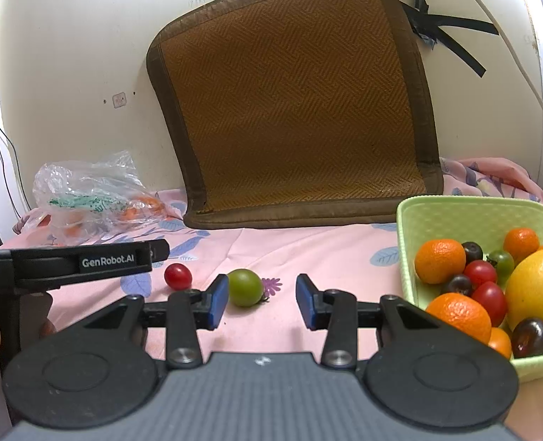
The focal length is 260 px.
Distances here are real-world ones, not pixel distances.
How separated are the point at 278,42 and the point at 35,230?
0.67 m

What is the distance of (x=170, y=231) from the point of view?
35.6cm

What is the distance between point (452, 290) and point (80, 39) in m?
0.67

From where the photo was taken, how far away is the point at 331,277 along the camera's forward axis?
213 millimetres

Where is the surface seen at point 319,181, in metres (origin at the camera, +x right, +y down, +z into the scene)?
(0.066, -0.054, 0.355)

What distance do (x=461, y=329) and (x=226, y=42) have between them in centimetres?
38.7

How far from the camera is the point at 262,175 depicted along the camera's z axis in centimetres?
37.7

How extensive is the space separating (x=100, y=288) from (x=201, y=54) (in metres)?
0.33

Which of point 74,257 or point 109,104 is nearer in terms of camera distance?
point 74,257

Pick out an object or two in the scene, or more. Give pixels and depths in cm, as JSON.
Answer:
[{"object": "green basket", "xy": [444, 214], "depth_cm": 19.7}, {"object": "plastic bag", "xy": [91, 199], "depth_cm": 36.0}, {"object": "red tomato", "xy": [177, 276], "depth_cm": 21.8}, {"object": "cushion", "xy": [295, 108], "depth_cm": 32.3}, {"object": "green fruit", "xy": [245, 287], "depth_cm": 18.8}, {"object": "sheet", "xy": [320, 252], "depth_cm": 25.1}]

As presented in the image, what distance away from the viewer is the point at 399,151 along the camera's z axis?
31.6cm

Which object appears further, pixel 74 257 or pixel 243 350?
pixel 243 350

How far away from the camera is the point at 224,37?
0.29 metres

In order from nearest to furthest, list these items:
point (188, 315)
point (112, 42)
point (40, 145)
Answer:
point (188, 315), point (112, 42), point (40, 145)

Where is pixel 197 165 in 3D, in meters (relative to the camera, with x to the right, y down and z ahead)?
(-0.117, -0.088, 0.400)

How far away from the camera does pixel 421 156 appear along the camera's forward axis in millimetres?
313

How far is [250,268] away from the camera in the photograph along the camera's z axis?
9.47 inches

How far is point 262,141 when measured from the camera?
1.162ft
